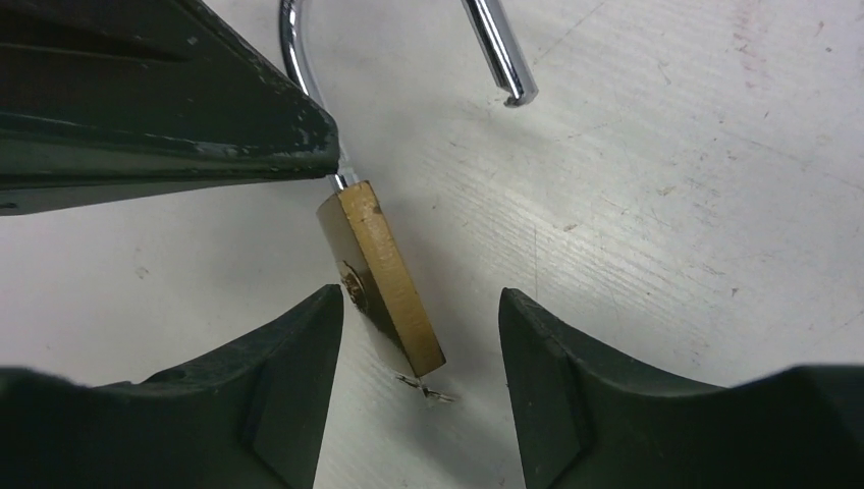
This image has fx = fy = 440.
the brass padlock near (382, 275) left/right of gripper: Left
